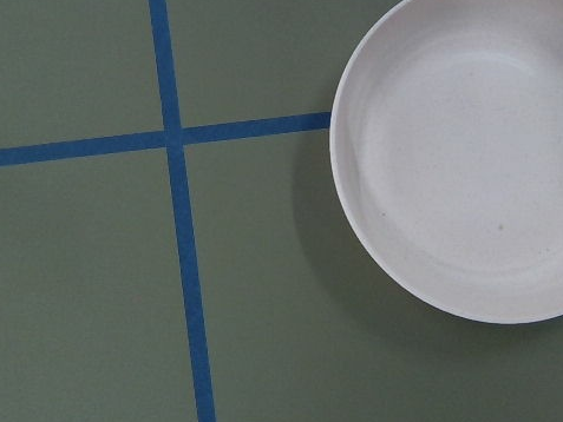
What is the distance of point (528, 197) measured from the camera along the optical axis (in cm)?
32.7

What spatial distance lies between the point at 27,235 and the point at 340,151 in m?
0.18

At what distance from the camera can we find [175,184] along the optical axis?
0.32 metres

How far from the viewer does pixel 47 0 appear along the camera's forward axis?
0.32m

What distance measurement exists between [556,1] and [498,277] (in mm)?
167

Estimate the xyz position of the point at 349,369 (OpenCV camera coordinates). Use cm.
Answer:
(4.0, 9.3, 32.2)

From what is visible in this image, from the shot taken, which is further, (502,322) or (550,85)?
(550,85)

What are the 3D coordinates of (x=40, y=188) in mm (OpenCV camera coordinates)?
(-138, -13, 317)

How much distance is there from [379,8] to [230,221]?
0.525ft

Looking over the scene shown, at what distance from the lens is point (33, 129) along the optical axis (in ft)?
1.05

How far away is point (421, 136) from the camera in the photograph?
32.6 cm

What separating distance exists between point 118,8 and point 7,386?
0.741 feet

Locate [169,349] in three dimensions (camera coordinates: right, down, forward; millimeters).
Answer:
(-64, 79, 317)

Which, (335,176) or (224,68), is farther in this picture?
(224,68)

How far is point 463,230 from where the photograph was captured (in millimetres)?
324

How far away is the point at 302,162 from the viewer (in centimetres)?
32.7

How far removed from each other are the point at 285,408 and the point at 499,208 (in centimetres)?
17.3

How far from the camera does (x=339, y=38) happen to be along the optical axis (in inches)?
13.08

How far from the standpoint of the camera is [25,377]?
312 mm
